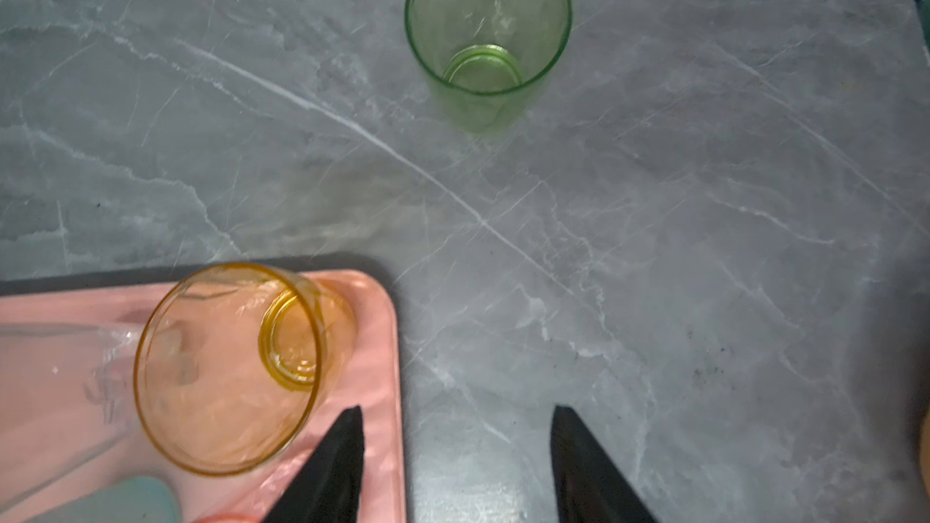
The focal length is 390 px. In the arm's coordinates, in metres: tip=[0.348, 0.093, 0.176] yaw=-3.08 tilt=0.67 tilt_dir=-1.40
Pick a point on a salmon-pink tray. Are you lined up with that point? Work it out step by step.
Salmon-pink tray: at (246, 495)
Spot straight below the gripper: (469, 340)
Gap right in the image ~ -0.143 m
Gap up in the image ~ -0.089 m
Image right, in the arm's axes = (cos(yaw), sin(yaw)) = (cos(-3.08), sin(-3.08)) = (-0.998, -0.062)
Image up, in the arm's axes = (-sin(yaw), cos(yaw)) = (0.062, -0.998)
Move = gap right * image right + gap up * image up = -0.143 * (-0.998, -0.062) + (-0.089) * (0.062, -0.998) = (0.137, 0.098) m
Goal = tip + move = (0.348, 0.093) + (0.137, 0.098) = (0.485, 0.191) m
Length of the move = sqrt(0.137**2 + 0.098**2) = 0.168 m
Lined up (within 0.02 m)? 0.168 >= 0.02, so no
